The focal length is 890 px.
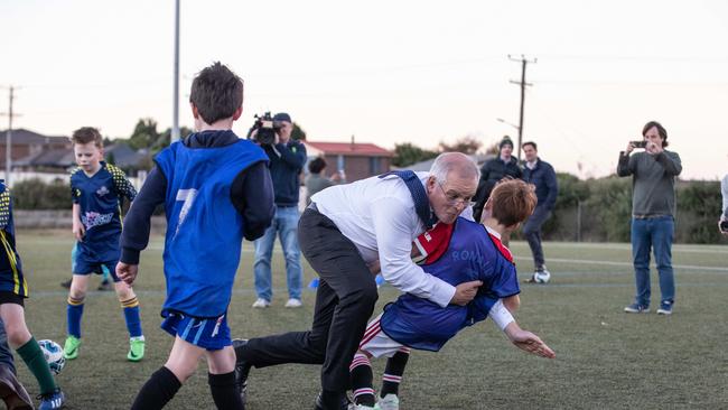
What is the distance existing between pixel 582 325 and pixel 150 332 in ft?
13.5

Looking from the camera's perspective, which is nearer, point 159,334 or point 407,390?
point 407,390

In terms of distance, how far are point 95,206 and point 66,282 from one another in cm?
635

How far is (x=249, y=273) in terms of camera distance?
587 inches

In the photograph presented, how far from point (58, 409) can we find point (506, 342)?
3.89 m

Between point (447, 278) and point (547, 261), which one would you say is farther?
point (547, 261)

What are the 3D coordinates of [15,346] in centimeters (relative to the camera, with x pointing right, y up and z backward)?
(-194, -79, -494)

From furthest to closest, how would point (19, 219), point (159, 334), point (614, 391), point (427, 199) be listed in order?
point (19, 219) → point (159, 334) → point (614, 391) → point (427, 199)

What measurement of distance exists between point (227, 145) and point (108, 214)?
316 cm

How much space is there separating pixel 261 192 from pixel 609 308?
6933 mm

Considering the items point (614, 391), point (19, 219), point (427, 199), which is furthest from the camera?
point (19, 219)

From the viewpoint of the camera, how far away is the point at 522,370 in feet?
20.7

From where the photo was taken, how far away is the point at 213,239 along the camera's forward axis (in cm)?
389

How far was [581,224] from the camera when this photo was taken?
37250 millimetres

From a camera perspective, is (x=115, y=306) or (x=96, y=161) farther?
(x=115, y=306)

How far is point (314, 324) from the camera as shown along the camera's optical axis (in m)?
5.01

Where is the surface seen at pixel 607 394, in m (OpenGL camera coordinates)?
(1.51, -1.18, -5.50)

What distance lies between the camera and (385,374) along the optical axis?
5.09 m

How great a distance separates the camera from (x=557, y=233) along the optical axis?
123 feet

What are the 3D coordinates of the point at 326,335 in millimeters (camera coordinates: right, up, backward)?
(-209, -727, -4945)

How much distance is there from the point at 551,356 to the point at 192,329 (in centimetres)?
177

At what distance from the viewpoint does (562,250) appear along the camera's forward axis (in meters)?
22.4

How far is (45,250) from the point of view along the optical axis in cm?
2158
